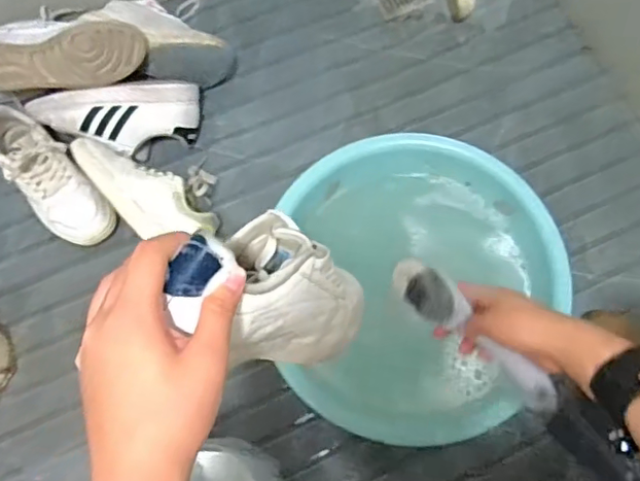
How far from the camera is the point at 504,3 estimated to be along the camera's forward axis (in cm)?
94.8

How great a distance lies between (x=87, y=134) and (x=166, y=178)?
14.8 cm

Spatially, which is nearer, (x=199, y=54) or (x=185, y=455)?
(x=185, y=455)

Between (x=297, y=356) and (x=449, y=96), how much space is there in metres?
0.59

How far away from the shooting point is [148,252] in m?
0.33

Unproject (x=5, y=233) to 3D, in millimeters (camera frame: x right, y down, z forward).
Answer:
(-468, -12, 905)

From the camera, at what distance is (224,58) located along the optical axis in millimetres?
922

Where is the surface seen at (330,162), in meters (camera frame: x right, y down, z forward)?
(0.014, -0.102, 0.755)

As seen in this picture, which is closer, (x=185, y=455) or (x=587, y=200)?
(x=185, y=455)

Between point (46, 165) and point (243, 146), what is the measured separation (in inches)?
11.06

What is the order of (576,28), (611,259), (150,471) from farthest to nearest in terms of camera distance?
(576,28) > (611,259) > (150,471)

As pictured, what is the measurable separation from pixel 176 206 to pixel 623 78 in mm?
703

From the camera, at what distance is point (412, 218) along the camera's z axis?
2.650 ft

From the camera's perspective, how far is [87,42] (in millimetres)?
847

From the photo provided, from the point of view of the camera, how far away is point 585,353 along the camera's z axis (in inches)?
17.72

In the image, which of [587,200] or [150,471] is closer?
[150,471]

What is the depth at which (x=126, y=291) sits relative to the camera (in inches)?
12.66

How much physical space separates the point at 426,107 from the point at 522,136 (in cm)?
15.4

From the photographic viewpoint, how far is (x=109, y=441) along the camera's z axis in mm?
307

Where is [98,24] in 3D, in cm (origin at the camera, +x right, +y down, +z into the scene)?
(-31.5, -30.9, 84.1)

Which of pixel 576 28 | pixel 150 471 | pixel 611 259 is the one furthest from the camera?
pixel 576 28

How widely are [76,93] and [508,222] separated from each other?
646 millimetres

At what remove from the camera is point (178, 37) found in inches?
34.04
